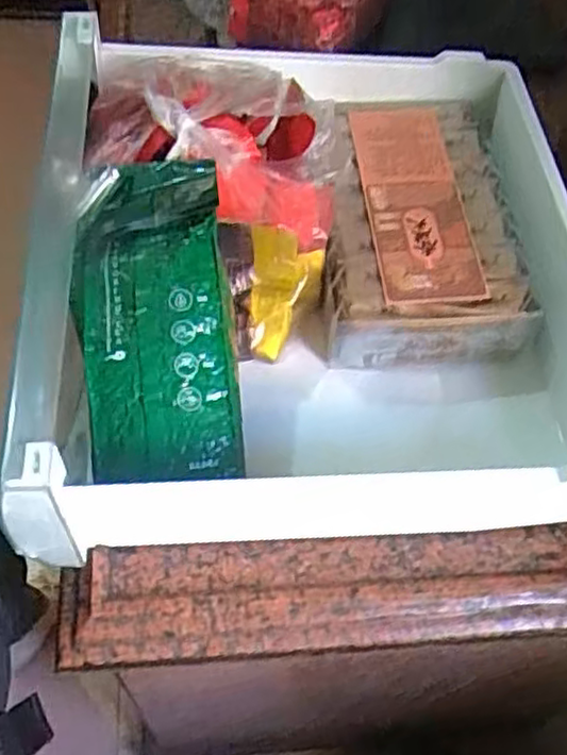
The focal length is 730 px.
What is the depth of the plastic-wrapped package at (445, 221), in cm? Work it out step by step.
Endpoints: (431, 105), (431, 364)
Real size ~ 19.5 cm
Size in the image = 364 - 105 = 259 px
Depth = focal length * real size / size in the image = 730 * 19.5 / 259 = 55.0 cm
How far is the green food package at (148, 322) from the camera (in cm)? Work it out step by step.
Endpoints: (137, 163), (169, 481)
Real size ~ 18.8 cm
Size in the image = sqrt((169 - 137)**2 + (481 - 163)**2) = 320 px
Depth = focal length * real size / size in the image = 730 * 18.8 / 320 = 42.9 cm
